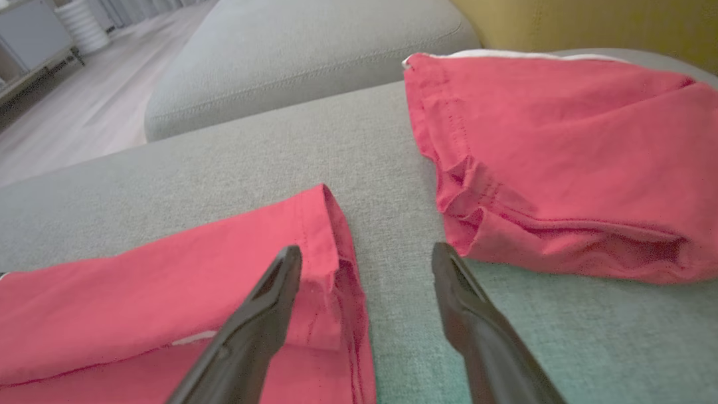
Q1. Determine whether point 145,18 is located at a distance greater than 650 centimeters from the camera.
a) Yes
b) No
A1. b

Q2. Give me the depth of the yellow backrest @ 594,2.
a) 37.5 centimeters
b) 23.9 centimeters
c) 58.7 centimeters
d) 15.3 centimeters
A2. a

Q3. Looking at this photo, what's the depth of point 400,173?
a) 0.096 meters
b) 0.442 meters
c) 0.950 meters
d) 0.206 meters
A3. d

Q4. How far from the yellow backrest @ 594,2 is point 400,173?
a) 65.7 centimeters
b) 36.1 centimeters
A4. b

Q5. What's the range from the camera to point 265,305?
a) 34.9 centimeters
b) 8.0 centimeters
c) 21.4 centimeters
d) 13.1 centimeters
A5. b

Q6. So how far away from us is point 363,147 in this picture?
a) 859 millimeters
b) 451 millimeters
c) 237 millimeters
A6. c

